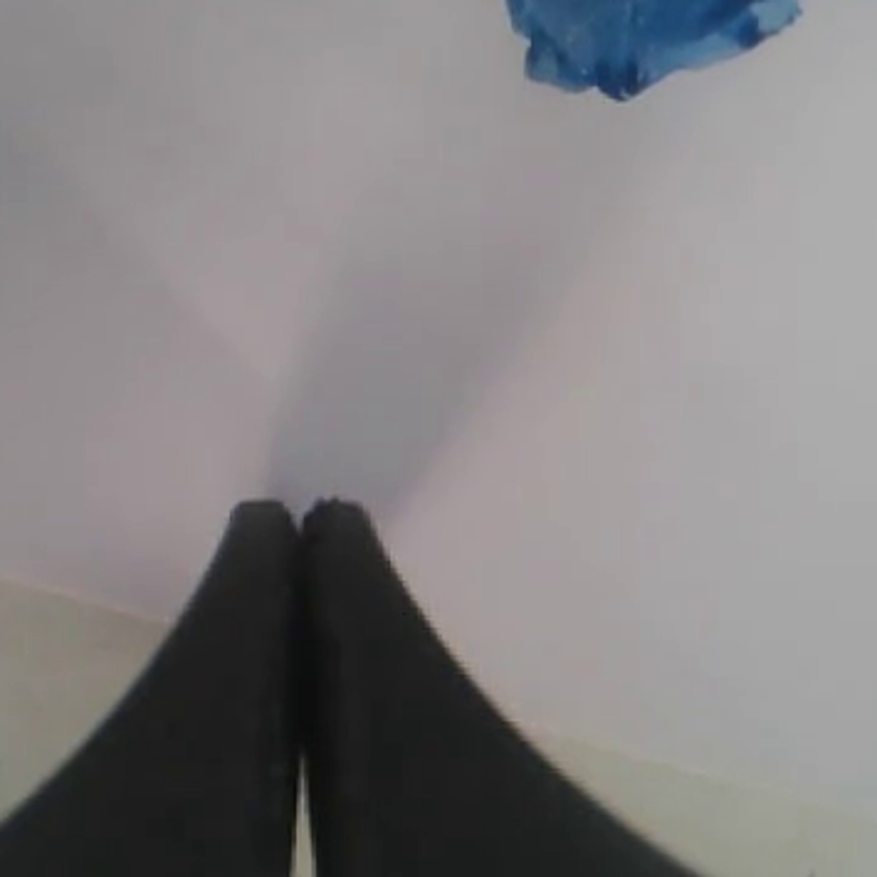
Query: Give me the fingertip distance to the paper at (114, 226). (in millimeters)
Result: 40
